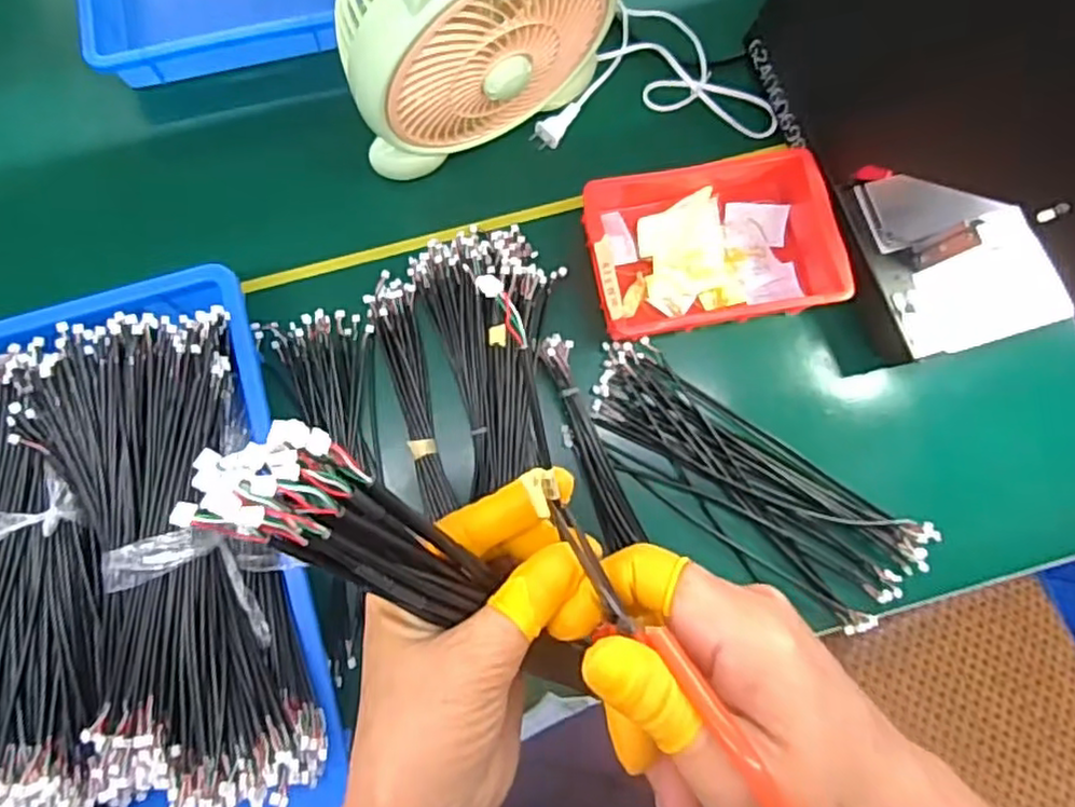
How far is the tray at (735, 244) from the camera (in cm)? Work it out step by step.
Edge pixels: (591, 267), (839, 225)
Physical size ≈ 21.3 cm
Size in the image = sqrt((839 - 591)^2 + (267 - 225)^2) = 252 px
Focal length ≈ 700 px
Depth = focal length * physical size / size in the image = 700 * 21.3 / 252 = 59.2 cm
